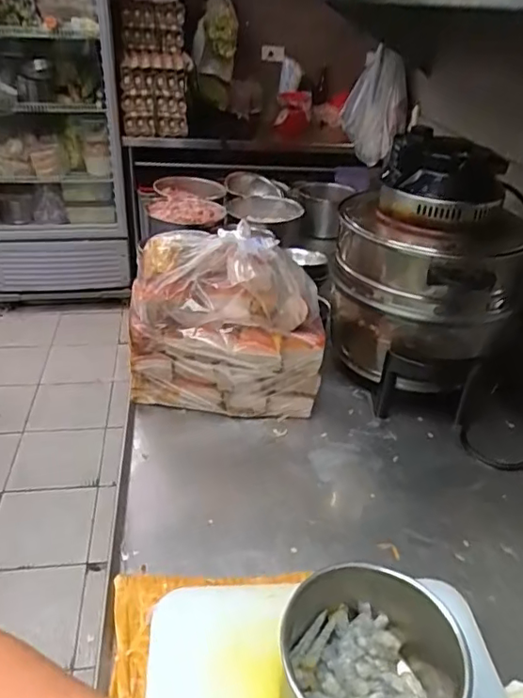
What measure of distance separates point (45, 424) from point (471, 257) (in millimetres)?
1845

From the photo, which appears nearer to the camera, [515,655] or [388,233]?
[515,655]

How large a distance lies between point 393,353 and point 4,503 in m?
1.547

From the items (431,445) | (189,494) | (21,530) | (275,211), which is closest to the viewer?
(189,494)

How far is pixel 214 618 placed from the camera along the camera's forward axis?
1.935 feet

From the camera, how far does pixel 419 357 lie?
0.913 m

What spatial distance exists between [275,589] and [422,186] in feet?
2.024

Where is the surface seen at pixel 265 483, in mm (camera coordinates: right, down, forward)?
(6, 193, 801)

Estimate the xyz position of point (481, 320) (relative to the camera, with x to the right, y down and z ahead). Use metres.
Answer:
(0.347, -0.045, 0.879)

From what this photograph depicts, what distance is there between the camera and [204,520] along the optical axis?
74.4cm

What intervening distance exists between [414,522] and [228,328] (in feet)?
1.224

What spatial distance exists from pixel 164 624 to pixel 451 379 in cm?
58.6

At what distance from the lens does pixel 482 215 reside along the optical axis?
2.794 feet

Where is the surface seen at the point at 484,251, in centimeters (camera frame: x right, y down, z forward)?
(33.0, -14.4, 82.1)

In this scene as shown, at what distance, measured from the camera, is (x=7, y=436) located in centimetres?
213.3

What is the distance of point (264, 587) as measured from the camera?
2.040ft

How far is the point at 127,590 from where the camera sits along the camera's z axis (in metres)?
0.630

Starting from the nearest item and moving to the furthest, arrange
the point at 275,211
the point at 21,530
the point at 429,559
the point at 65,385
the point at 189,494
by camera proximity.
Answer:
the point at 429,559 → the point at 189,494 → the point at 275,211 → the point at 21,530 → the point at 65,385

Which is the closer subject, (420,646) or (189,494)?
(420,646)

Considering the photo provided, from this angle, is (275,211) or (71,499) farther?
(71,499)

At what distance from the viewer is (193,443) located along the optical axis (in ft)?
2.867

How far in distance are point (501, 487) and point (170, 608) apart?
508mm

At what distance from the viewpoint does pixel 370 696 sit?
19.93 inches
